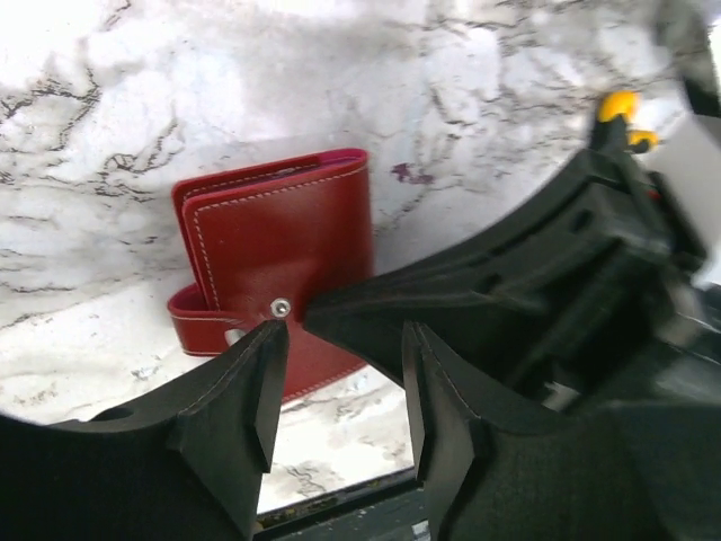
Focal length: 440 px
**distance the surface at [497, 52] and the surface at [679, 29]
Give it in millimetres.**
around 117 millimeters

**distance the surface at [36, 369] and the surface at [407, 522]
Give it in millimetres.**
around 298 millimeters

**distance the surface at [464, 225] and the surface at [6, 135]
Give it in millimetres.**
around 194 millimeters

**Which of the surface at [679, 29] and the surface at [6, 135] is at the front, depth-wise?**
the surface at [6, 135]

**distance from camera to the surface at [36, 369]? Give it in millimetres.**
around 162 millimeters

**Of the surface at [464, 225] and the surface at [76, 50], which lies nearer to the camera?**
the surface at [76, 50]

**In this picture, how far from the camera is the surface at [407, 522]? Give it in millimetres.**
around 355 millimeters

**Find the depth of the surface at [497, 52]. Give it in millimetres.**
around 199 millimeters

